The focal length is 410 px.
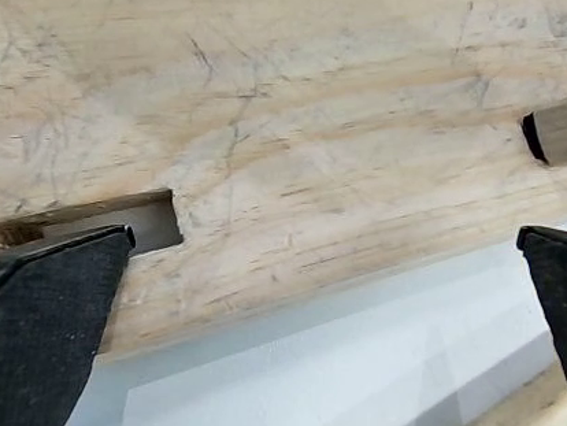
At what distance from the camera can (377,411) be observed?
11.8 cm

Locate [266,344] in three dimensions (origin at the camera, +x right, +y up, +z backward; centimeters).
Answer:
(-0.5, -3.7, -11.9)

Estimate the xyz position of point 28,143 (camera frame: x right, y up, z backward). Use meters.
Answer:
(-0.054, 0.015, -0.096)

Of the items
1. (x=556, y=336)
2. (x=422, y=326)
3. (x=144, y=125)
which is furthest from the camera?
(x=422, y=326)

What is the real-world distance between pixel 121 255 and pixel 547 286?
0.298 ft

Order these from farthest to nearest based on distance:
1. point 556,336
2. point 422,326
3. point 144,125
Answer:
point 422,326
point 144,125
point 556,336

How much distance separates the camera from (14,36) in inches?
3.95

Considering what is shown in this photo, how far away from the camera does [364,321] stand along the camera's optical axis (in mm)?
124

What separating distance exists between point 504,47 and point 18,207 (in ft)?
0.440

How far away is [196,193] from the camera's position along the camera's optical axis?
0.326 ft

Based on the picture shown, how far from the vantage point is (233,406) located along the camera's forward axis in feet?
0.373

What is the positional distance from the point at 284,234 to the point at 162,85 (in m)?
0.046

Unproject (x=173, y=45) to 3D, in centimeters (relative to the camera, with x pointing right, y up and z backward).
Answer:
(-2.6, 4.1, -10.5)

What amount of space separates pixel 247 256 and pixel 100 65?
2.20 inches

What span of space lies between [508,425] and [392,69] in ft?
0.353

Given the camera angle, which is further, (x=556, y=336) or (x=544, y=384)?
(x=544, y=384)

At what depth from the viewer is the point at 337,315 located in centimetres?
12.4

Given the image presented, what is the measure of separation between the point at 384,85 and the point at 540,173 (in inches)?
2.08

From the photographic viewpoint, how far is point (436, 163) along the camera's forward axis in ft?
0.356

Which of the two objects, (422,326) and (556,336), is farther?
(422,326)

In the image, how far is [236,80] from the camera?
0.347ft

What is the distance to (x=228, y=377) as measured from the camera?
115 mm
